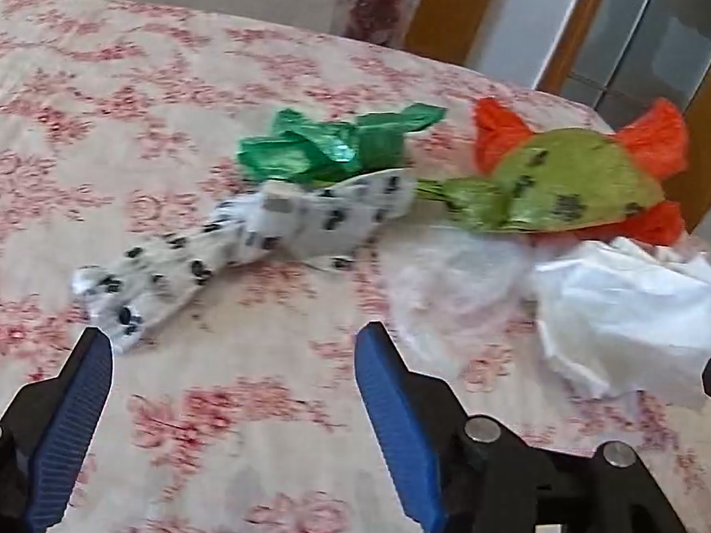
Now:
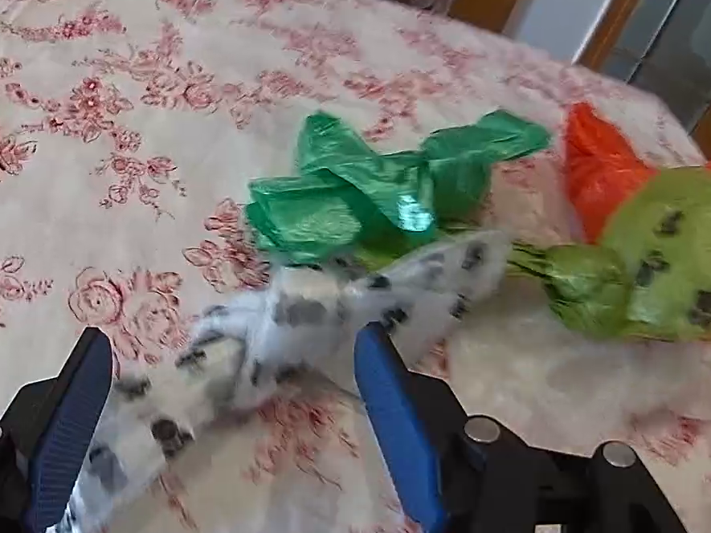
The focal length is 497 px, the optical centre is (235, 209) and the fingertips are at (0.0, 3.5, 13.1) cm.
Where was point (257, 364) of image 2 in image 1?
[251, 234]
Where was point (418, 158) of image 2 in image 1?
[349, 125]
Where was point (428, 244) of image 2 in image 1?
[358, 174]
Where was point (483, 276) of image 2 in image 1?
[399, 198]
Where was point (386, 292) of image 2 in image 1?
[331, 199]
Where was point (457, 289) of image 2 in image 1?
[381, 204]
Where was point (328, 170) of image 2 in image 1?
[290, 131]
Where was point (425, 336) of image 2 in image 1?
[359, 232]
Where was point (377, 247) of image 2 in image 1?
[325, 179]
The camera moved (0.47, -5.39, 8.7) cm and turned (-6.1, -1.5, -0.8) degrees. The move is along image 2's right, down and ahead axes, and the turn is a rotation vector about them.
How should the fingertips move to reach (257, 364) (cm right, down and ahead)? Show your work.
In image 1: (251, 234)
Lens distortion: small
Without the rotation = (251, 234) rotated by (6.1, 1.5, 0.8) degrees = (264, 181)
Disparity in y = 181 - 364 = -183 px
Pixels from centre = 181 - 209 = -28 px
Depth = (focal length * move down - pixels from centre * move ahead) / disparity = (497 * (-5.39) - (-28) * 8.7) / (-183) = (-2678.83 - (-243.6)) / (-183) = -2435.23 / (-183) = 13.3 cm
Right of the camera ~ 0.6 cm
Down from the camera ~ 4.3 cm
From the fingertips = (right, down, depth) - fingertips = (0.6, 4.3, 13.3) - (0.0, 3.5, 13.1) = (0.6, 0.8, 0.2) cm
Between the fingers? yes
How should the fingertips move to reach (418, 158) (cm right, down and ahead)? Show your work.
In image 1: (349, 125)
Lens distortion: small
Without the rotation = (349, 125) rotated by (6.1, 1.5, 0.8) degrees = (367, 70)
Disparity in y = 70 - 158 = -88 px
Pixels from centre = 70 - 209 = -139 px
Depth = (focal length * move down - pixels from centre * move ahead) / disparity = (497 * (-5.39) - (-139) * 8.7) / (-88) = (-2678.83 - (-1209.3)) / (-88) = -1469.53 / (-88) = 16.7 cm
Right of the camera ~ 6.5 cm
Down from the camera ~ -1.8 cm
From the fingertips = (right, down, depth) - fingertips = (6.5, -1.8, 16.7) - (0.0, 3.5, 13.1) = (6.5, -5.3, 3.6) cm
Between the fingers? no
